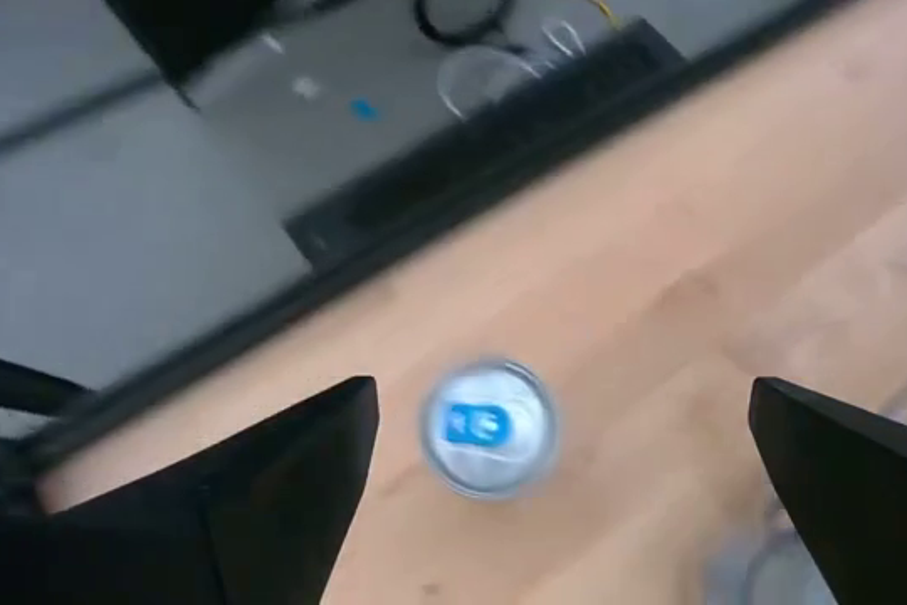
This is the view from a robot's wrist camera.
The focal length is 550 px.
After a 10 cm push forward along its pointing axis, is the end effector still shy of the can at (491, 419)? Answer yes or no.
no
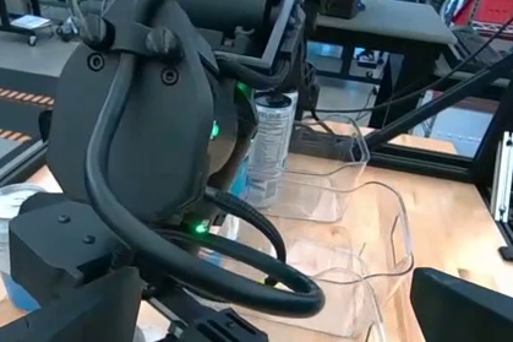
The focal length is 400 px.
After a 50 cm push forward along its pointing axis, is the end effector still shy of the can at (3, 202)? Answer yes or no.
no
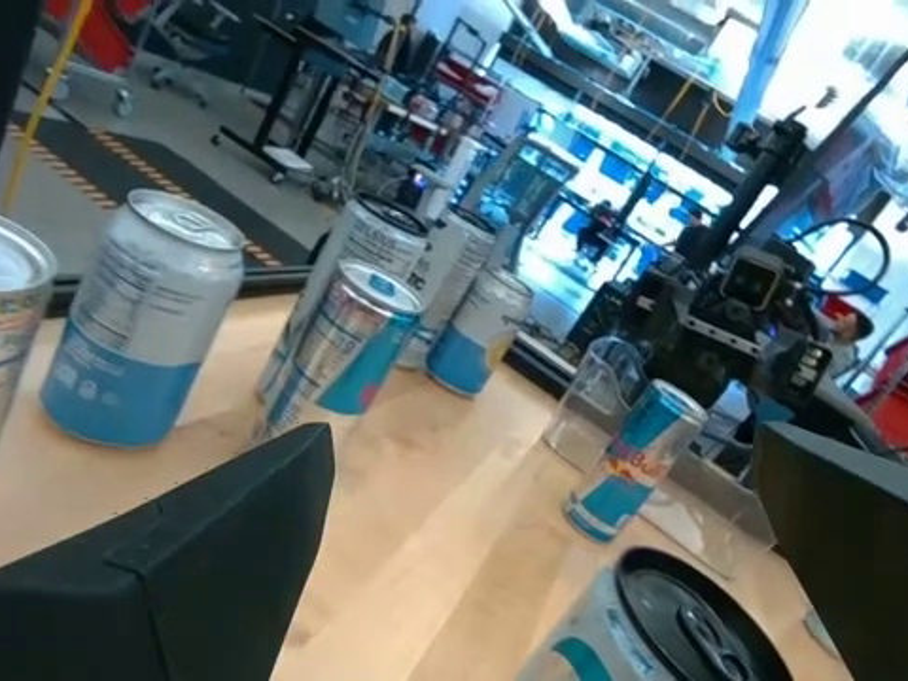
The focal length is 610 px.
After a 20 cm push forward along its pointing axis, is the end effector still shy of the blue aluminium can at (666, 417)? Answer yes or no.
yes
